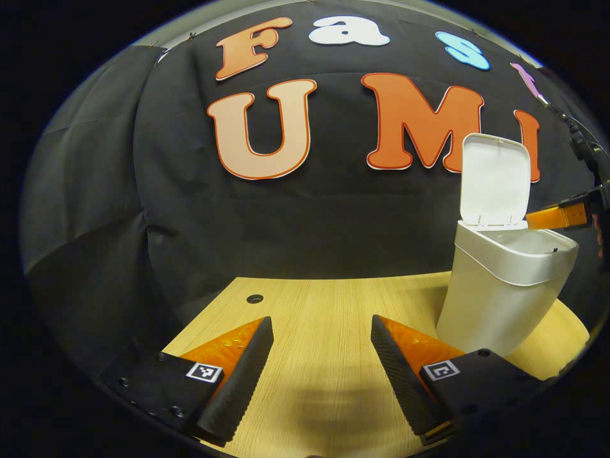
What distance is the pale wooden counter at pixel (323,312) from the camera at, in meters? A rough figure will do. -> 0.50 m
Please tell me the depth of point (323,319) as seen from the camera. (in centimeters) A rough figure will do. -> 47 cm
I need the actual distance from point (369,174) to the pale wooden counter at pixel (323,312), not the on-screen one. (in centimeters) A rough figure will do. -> 43 cm
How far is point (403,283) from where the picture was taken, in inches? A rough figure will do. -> 23 in
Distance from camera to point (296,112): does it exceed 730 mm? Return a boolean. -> False
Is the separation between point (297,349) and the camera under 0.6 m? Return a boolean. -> True
